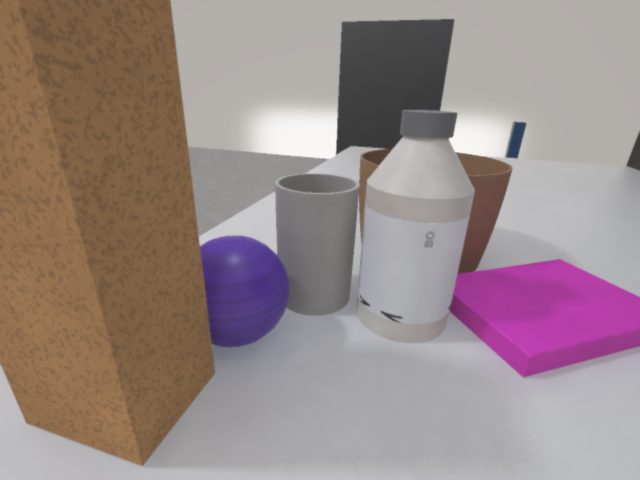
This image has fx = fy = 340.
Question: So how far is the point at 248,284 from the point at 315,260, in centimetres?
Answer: Around 5.7 centimeters

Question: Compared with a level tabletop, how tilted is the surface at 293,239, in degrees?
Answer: Around 89 degrees

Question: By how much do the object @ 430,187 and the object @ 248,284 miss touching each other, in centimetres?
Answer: Around 4.9 centimeters

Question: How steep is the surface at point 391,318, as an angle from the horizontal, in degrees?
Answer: Around 89 degrees

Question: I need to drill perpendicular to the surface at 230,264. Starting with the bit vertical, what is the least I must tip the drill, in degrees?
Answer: Around 36 degrees

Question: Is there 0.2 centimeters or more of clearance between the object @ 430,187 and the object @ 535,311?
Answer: Yes

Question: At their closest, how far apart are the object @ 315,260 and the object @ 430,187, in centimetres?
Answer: Around 0.6 centimeters

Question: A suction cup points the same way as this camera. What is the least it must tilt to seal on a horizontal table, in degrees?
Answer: Around 67 degrees

